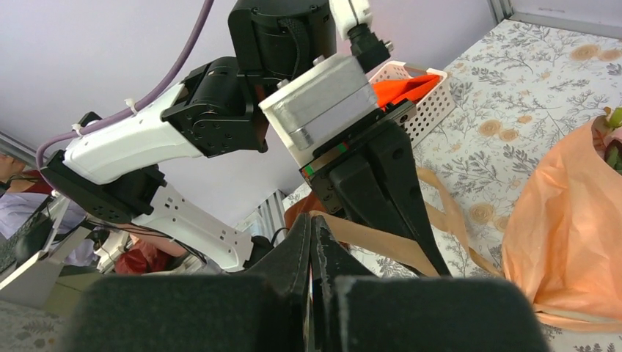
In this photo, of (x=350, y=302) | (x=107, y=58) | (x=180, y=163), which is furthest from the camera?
(x=180, y=163)

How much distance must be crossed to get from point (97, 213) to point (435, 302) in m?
0.480

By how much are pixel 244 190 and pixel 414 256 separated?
721 millimetres

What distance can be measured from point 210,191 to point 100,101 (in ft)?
1.061

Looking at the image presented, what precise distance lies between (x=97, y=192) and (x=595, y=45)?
813 mm

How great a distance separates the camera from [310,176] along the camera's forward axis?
0.186m

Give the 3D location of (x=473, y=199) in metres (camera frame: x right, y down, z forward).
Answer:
(0.263, 0.033, 0.522)

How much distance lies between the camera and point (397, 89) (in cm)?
63.7

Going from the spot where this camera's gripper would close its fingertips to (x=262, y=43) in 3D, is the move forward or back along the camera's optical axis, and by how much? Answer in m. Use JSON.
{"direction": "forward", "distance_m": 0.064}

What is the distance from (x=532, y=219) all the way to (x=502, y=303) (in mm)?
416

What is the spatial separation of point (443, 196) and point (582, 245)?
23.1 cm

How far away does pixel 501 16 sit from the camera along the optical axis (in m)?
0.761

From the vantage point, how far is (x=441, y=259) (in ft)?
0.686

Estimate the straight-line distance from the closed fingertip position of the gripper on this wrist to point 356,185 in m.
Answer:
0.045

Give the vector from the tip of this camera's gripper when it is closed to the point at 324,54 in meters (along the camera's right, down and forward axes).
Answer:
(0.008, -0.101, 0.061)

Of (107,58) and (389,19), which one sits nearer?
(107,58)

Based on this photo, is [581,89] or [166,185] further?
[581,89]

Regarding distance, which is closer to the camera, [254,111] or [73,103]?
[254,111]

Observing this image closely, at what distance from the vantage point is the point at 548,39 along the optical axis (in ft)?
2.040

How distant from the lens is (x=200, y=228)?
493 millimetres

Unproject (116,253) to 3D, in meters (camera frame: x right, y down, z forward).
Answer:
(-0.658, 0.246, 1.050)

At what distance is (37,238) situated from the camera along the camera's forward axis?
1.540ft

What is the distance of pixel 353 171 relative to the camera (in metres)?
0.180

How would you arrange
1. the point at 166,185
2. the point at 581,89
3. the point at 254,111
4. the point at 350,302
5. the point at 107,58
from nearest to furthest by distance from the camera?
1. the point at 350,302
2. the point at 254,111
3. the point at 166,185
4. the point at 581,89
5. the point at 107,58

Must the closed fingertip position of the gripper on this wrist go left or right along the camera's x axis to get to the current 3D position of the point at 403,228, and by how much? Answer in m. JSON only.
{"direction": "right", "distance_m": 0.058}

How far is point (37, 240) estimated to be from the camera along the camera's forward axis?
46.7 cm

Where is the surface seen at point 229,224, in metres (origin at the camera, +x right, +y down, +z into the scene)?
(-0.246, 0.132, 0.927)
